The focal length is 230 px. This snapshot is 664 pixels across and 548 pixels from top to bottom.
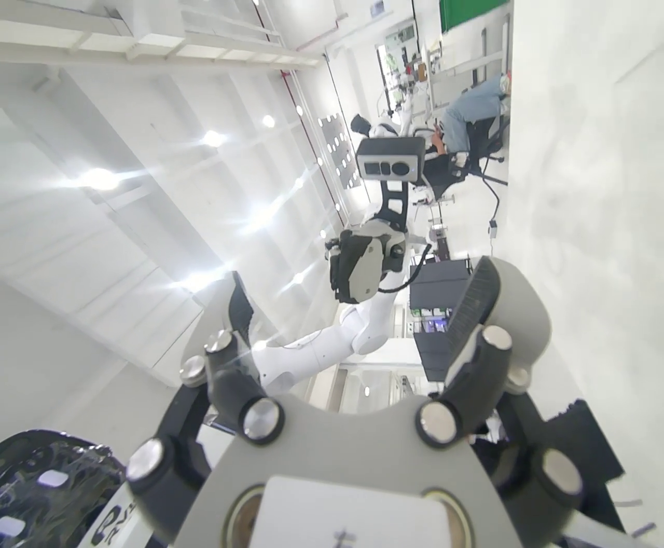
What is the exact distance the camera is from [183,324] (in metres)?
4.24

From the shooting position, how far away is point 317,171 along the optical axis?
6.98 m

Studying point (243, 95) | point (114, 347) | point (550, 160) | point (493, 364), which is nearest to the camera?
point (493, 364)

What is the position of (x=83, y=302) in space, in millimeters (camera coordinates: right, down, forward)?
(-3793, 649, 3262)

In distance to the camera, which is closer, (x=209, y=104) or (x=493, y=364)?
(x=493, y=364)

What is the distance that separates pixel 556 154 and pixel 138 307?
5192 millimetres

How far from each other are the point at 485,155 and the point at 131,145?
5.03 metres

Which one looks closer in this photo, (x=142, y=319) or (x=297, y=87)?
(x=142, y=319)

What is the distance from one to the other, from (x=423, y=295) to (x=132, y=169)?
545.9cm

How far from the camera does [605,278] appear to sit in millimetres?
180

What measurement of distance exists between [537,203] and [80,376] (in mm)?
5263

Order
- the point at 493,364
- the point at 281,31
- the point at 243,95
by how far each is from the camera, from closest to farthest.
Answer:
1. the point at 493,364
2. the point at 243,95
3. the point at 281,31

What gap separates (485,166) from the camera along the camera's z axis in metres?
2.57

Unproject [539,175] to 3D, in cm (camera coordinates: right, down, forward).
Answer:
(21.3, -9.2, 26.3)

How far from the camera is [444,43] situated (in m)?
3.43

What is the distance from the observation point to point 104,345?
3.44m

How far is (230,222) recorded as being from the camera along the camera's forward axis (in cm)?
481.2

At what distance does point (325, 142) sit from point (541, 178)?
740.7 cm

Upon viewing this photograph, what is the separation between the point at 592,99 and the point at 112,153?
5.31 metres

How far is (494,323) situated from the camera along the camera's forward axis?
7.4 centimetres

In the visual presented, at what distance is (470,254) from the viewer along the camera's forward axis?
14.491 feet

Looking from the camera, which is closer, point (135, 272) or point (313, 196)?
point (135, 272)

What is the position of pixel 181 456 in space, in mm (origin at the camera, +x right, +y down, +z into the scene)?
(-46, 53, 62)
